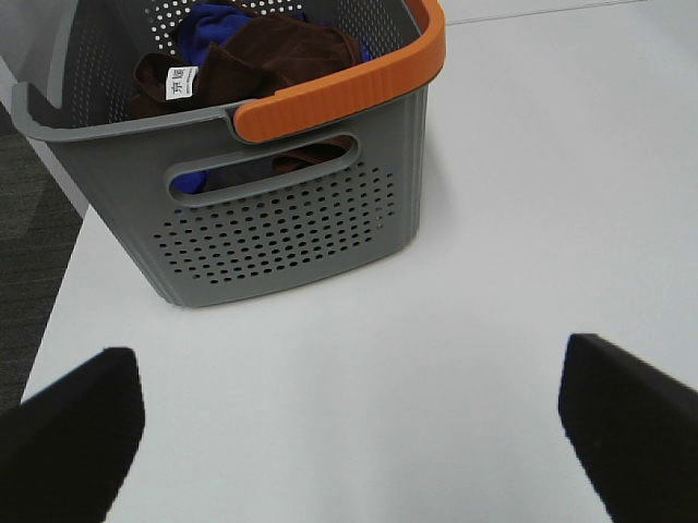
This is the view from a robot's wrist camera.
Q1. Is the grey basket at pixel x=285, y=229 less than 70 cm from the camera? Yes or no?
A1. yes

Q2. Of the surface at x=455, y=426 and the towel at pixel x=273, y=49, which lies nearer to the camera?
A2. the surface at x=455, y=426

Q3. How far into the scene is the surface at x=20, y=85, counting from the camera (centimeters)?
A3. ~32.8 cm

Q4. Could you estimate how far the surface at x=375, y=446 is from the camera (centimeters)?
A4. ~35.5 cm

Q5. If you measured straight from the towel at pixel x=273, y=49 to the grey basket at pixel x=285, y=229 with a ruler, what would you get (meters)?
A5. ~0.279 m

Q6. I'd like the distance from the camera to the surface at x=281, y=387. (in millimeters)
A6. ~390 mm

